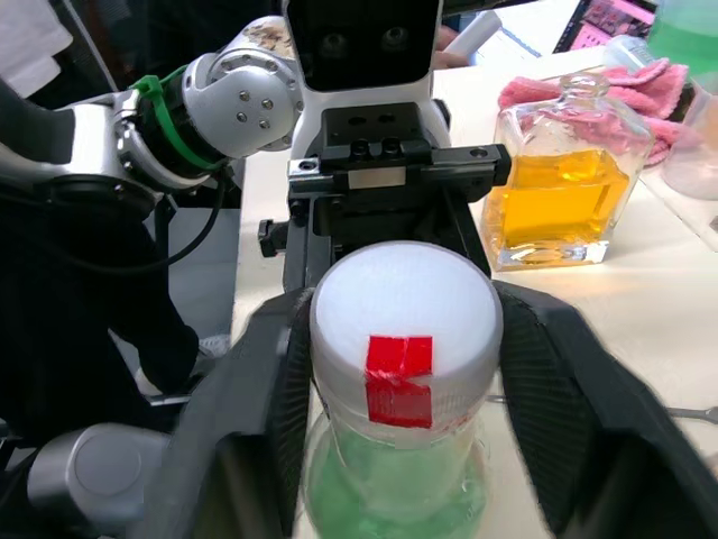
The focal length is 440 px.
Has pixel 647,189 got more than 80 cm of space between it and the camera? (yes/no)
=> no
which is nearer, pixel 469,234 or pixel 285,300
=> The closer one is pixel 285,300.
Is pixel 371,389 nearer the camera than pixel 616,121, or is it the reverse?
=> Looks like pixel 371,389.
